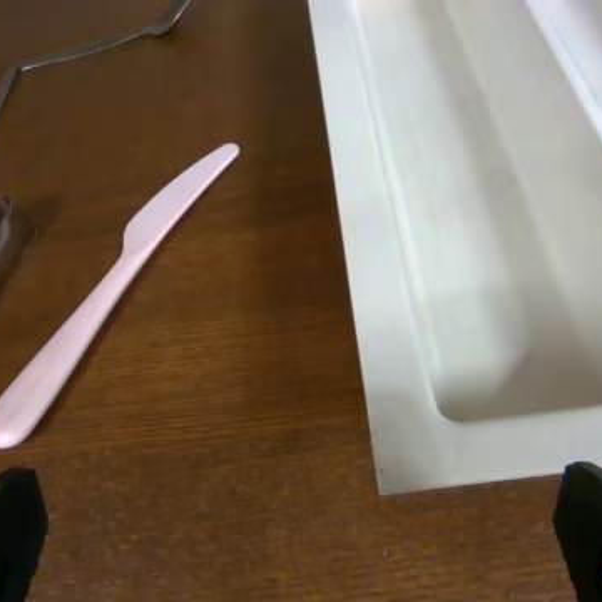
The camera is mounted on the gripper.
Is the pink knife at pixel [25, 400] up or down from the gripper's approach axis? down
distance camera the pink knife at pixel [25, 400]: 21.8 cm
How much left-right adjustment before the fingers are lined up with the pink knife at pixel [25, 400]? 11.2 cm left
